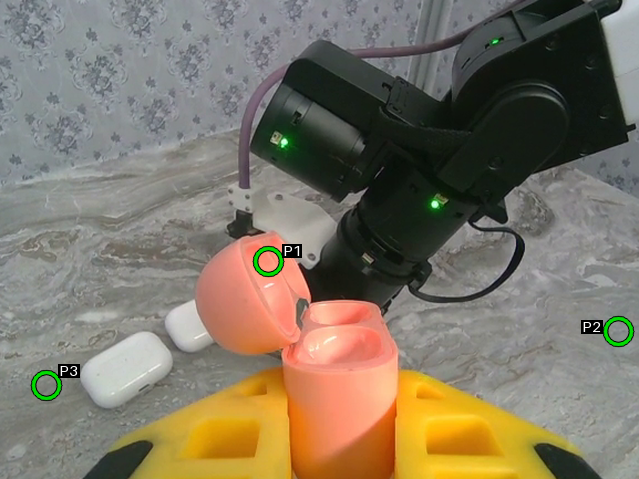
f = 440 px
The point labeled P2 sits 16 inches from the camera.
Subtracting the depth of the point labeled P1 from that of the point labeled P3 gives 9 inches.
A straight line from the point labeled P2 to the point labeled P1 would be 18 inches long.
